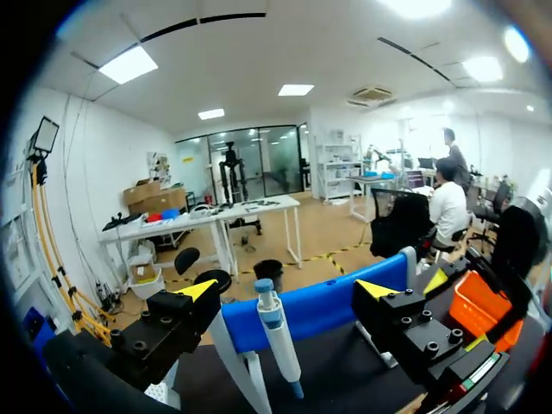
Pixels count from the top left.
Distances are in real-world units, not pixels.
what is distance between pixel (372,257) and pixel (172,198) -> 3.04 m
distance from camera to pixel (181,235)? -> 2.94 m
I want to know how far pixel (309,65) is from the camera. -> 2.03 m
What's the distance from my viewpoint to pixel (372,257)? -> 1.97 m
